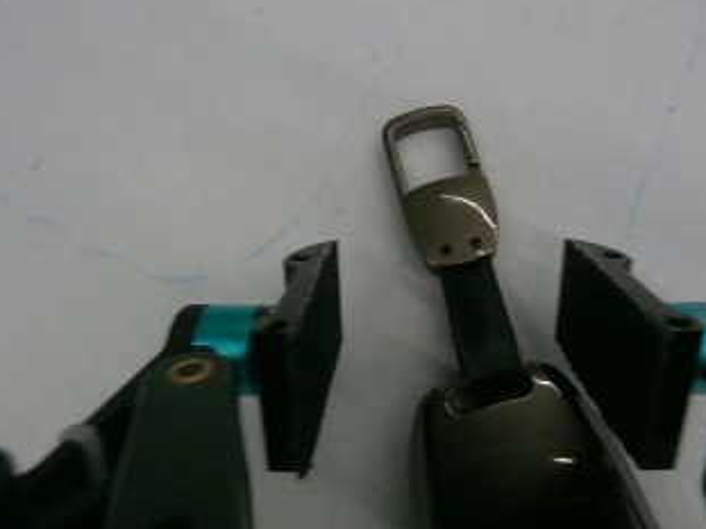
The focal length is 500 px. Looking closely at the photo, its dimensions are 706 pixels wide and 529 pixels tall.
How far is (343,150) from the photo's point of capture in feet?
0.414

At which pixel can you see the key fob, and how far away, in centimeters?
[486,364], 8.0 centimeters

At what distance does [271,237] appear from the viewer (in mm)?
122

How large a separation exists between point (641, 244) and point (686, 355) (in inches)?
2.12

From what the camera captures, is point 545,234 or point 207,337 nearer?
point 207,337

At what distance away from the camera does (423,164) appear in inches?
4.73

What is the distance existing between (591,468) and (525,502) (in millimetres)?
10

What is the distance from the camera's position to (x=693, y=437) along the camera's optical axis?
0.084 metres

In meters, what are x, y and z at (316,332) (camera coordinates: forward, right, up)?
(0.078, -0.005, -0.011)

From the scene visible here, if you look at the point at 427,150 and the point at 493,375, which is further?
the point at 427,150

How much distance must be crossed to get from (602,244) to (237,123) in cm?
9.7

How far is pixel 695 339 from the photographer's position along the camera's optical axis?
0.193 feet

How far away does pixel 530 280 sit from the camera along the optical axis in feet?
0.353

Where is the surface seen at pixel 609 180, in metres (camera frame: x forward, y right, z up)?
(0.112, 0.061, 0.020)

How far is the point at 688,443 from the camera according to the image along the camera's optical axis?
8.4 cm

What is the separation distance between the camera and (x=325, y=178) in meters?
0.125

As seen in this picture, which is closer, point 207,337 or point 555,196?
point 207,337

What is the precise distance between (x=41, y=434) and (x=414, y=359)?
0.085 m
